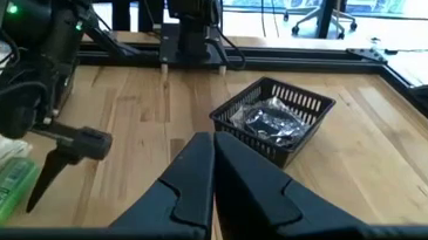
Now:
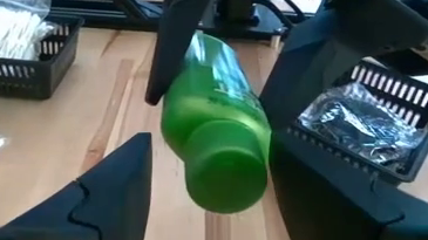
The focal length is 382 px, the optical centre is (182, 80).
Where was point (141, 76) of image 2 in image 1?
[122, 99]
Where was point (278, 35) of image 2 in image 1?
[224, 65]
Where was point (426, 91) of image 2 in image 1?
[318, 100]
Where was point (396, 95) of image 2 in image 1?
[300, 104]
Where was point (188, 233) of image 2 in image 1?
hidden
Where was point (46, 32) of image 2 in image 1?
hidden
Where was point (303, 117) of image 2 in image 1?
[234, 120]
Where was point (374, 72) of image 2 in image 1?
[286, 89]
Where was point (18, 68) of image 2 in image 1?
hidden
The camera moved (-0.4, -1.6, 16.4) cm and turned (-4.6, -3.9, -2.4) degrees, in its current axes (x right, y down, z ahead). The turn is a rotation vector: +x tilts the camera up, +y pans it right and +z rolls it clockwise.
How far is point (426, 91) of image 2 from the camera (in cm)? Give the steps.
Match in image 1: (318, 100)
Lens distortion: small
Corrected for the turn = (318, 100) rotated by (4.6, 3.9, 2.4) degrees = (347, 76)
Disparity in x = 347 - 426 = -79 px
Pixels from centre = 347 - 182 = 165 px
Depth = (focal length * move right - pixels from centre * move ahead) / disparity = (382 * (-0.4) - 165 * 16.4) / (-79) = (-152.8 - 2706) / (-79) = -2858.8 / (-79) = 36.2 cm
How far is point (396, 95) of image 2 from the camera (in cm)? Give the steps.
Match in image 1: (300, 104)
Lens distortion: small
Corrected for the turn = (300, 104) rotated by (4.6, 3.9, 2.4) degrees = (328, 79)
Disparity in x = 328 - 396 = -68 px
Pixels from centre = 328 - 182 = 146 px
Depth = (focal length * move right - pixels from centre * move ahead) / disparity = (382 * (-0.4) - 146 * 16.4) / (-68) = (-152.8 - 2394.4) / (-68) = -2547.2 / (-68) = 37.5 cm
